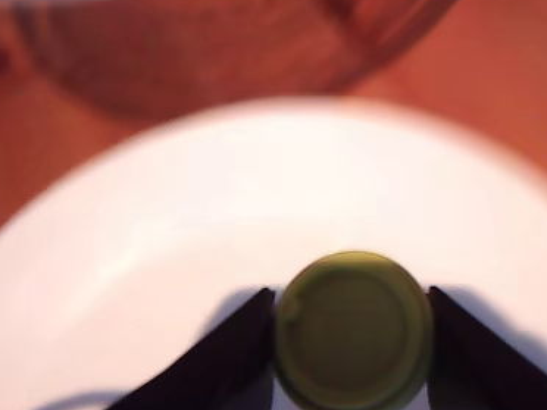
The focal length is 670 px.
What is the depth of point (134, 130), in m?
0.23
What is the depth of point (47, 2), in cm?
26.2
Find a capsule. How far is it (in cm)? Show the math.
Location: (353, 335)
Edge pixels: (274, 337), (433, 337)
Span in pixels = 433 - 274 = 159 px
Real span ≈ 2.8 cm
Depth = focal length * real span / span in pixels = 670 * 2.8 / 159 = 11.8 cm
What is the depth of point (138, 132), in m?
0.23
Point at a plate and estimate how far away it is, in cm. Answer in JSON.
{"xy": [153, 253], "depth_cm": 19.2}
